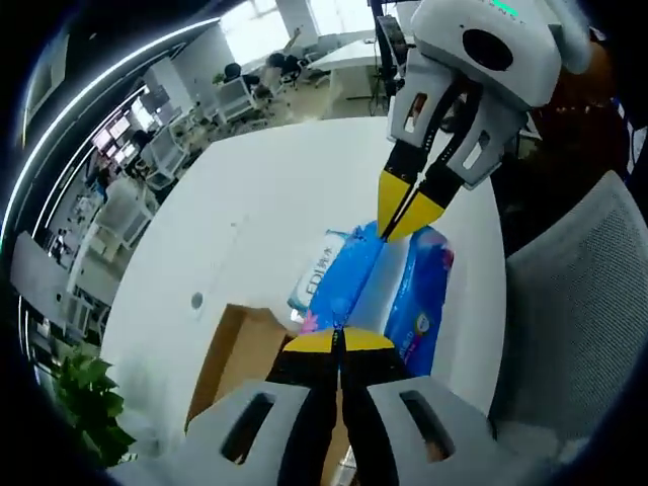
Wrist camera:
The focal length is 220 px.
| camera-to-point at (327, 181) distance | 50.2 centimetres |
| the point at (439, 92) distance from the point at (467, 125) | 2.4 centimetres |
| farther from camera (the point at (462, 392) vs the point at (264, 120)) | The point at (264, 120) |
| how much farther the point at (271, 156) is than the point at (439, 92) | 55.5 centimetres |
